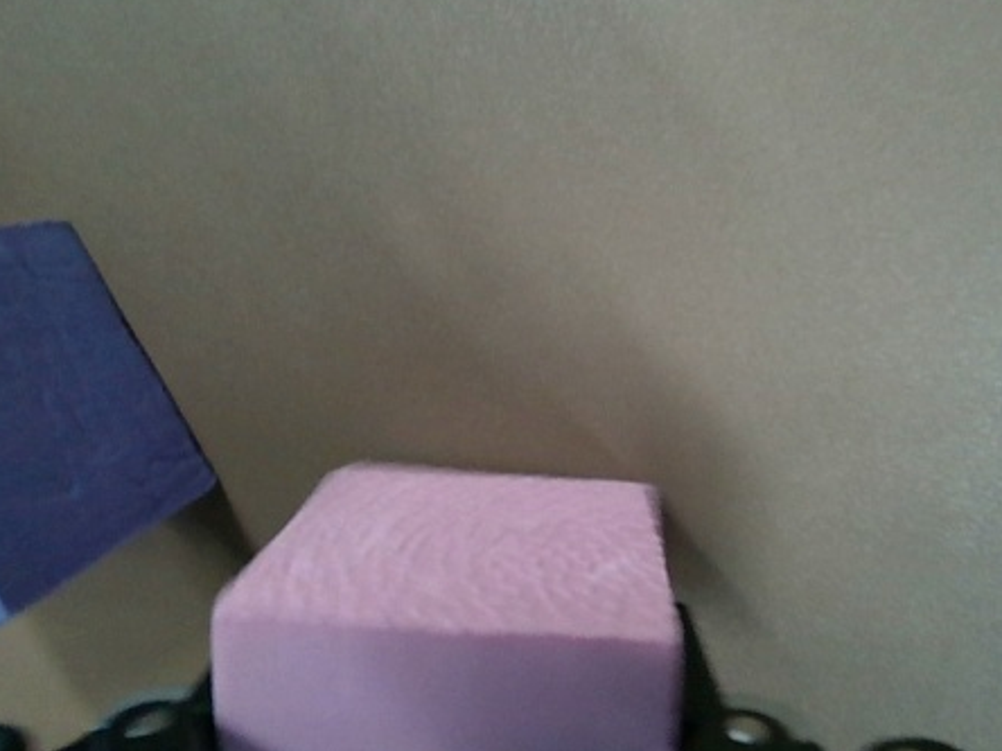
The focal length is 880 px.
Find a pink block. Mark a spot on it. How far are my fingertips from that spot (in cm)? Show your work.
Where the fingertips would meet: at (473, 669), depth ≈ 16.4 cm
Pink block: at (447, 655), depth ≈ 11.0 cm
Ahead = object depth − fingertip depth = 11.0 − 16.4 = -5.4 cm
Right of the fingertips ≈ 0.0 cm
Down from the fingertips ≈ -2.2 cm
Total distance = √(ahead² + right² + down²) = √((-5.4)² + 0.0² + (-2.2)²) = 5.8 cm
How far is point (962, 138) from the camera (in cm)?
14.3
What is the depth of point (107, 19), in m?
0.17
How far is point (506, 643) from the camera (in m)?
0.11
